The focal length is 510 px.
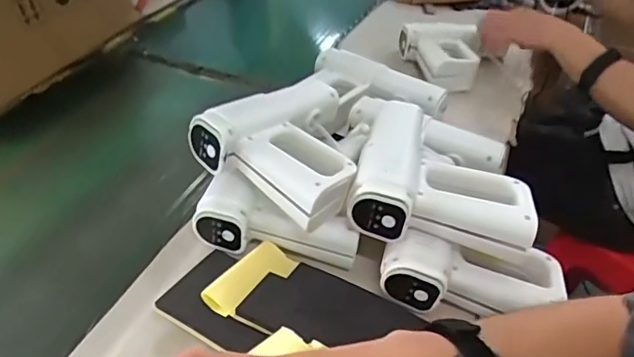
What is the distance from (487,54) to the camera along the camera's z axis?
93.3 centimetres

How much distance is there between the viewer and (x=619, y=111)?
758 mm

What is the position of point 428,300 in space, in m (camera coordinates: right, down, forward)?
(0.113, 0.123, 0.511)

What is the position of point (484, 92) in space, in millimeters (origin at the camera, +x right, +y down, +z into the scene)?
(283, -145, 856)

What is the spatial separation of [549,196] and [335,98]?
1.758ft

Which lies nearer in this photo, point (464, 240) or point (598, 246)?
point (464, 240)

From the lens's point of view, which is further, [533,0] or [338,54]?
[533,0]

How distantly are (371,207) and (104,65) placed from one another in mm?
617

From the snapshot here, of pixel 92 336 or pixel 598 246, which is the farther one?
pixel 598 246

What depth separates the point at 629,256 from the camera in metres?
1.000

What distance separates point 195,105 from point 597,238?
812mm

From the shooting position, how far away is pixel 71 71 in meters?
0.871

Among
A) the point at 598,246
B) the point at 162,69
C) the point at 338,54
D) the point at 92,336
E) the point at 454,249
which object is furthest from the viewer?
the point at 598,246

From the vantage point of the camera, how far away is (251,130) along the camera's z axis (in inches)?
21.68

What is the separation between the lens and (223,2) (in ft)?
4.203

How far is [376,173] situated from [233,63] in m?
0.934

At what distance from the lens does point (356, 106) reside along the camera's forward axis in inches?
27.17

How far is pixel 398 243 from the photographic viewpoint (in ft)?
1.690

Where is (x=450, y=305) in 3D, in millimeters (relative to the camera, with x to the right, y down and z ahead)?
(139, 132, 528)

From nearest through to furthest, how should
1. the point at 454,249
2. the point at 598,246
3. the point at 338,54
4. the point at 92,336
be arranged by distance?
the point at 92,336 → the point at 454,249 → the point at 338,54 → the point at 598,246

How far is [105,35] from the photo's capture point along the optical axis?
878 millimetres

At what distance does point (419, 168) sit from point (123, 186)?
56.5 centimetres

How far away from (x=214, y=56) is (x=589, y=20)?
95.1cm
